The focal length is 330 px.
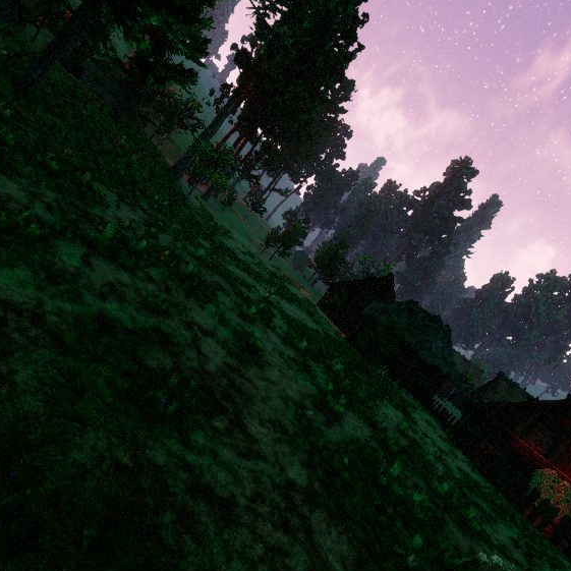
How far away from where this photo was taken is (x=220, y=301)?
36.4 feet

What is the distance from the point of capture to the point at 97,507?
2.72m

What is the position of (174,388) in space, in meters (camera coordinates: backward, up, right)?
(-5.08, -1.58, -1.72)

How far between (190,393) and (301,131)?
44393mm

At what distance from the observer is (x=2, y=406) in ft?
9.51

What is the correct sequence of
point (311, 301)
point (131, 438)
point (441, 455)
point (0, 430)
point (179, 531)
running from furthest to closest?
point (311, 301) > point (441, 455) > point (131, 438) > point (179, 531) > point (0, 430)

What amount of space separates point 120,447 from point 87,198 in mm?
9828

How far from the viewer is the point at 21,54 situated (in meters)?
16.5

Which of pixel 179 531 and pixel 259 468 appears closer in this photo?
pixel 179 531

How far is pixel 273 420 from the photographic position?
6.66 m

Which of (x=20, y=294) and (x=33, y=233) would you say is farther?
(x=33, y=233)

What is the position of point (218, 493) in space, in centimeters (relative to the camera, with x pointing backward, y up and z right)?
(-396, -247, -80)

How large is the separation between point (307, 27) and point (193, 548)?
32506 millimetres

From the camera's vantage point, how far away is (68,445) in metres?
3.03

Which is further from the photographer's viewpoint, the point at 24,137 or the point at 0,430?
the point at 24,137

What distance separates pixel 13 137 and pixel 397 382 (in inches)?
936

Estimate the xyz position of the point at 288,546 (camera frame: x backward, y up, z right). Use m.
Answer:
(-4.07, -3.17, 0.03)

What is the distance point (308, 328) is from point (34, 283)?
1465 cm

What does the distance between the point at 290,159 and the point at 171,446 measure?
70.2 metres

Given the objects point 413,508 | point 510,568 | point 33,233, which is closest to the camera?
point 33,233

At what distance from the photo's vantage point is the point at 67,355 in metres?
3.92

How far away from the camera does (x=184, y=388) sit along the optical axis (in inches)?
202

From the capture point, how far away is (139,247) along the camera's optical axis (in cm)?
935
